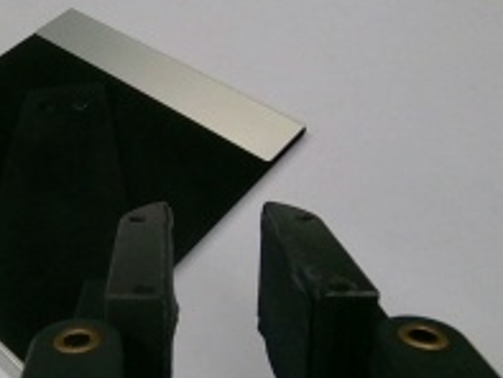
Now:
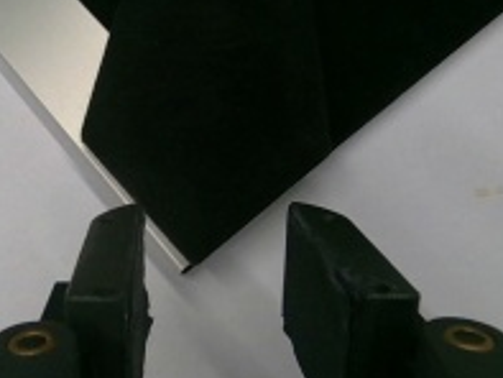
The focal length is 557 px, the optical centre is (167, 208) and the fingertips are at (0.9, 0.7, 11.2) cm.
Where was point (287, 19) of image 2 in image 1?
[110, 204]
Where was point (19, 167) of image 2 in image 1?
out of view
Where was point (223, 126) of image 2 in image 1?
[70, 282]
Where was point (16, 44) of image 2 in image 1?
out of view
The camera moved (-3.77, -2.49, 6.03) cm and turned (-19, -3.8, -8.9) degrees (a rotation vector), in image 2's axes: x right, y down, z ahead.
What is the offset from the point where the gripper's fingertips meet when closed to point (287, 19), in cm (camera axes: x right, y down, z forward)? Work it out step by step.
In image 1: (110, 204)
Lens distortion: small
Corrected for the turn = (110, 204) rotated by (19, 3.8, 8.9) degrees = (161, 6)
Shift in x = 161 - 287 = -126 px
Pixels from centre = 161 - 167 = -6 px
Depth = (focal length * move right - pixels from centre * move ahead) / shift = (557 * (-3.77) - (-6) * 6.03) / (-126) = (-2099.89 - (-36.18)) / (-126) = -2063.71 / (-126) = 16.4 cm
Right of the camera = (x - centre x) * depth / focal length = (287 - 167) * 16.4 / 557 = 3.5 cm
Down from the camera = (y - centre y) * depth / focal length = (19 - 208) * 16.4 / 557 = -5.6 cm
Offset = (right, down, depth) - fingertips = (3.5, -5.6, 16.4) - (0.9, 0.7, 11.2) = (2.6, -6.3, 5.2) cm
Between the fingers? no
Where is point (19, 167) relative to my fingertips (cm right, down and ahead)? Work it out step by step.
In image 1: out of view, so can't triangulate
Depth ≈ 15.8 cm
Right of the camera = (x - centre x) * depth / focal length = (19 - 167) * 15.8 / 557 = -4.2 cm
Down from the camera = (y - centre y) * depth / focal length = (167 - 208) * 15.8 / 557 = -1.2 cm
Offset = (right, down, depth) - fingertips = (-4.2, -1.2, 15.8) - (0.9, 0.7, 11.2) = (-5.1, -1.9, 4.6) cm
Between the fingers? no
